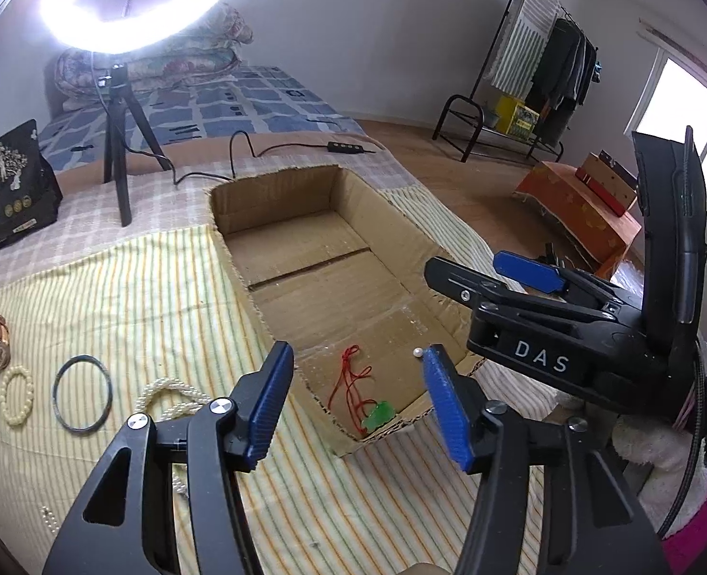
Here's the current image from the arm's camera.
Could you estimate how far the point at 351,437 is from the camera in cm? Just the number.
14.4

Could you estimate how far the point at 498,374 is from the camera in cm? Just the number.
27.0

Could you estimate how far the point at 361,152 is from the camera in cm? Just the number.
52.4

